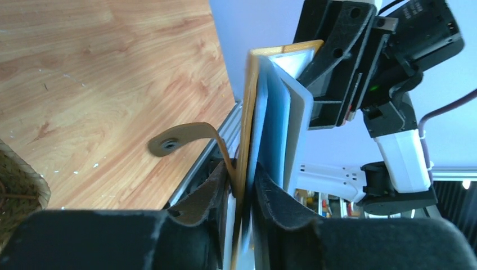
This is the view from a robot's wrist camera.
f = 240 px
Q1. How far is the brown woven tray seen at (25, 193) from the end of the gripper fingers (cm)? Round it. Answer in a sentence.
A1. The gap is 19 cm.

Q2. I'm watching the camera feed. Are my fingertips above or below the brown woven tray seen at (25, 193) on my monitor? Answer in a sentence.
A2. In the photo, the fingertips are above the brown woven tray seen at (25, 193).

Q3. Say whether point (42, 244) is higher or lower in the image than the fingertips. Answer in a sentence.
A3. Point (42, 244) is lower in the image.

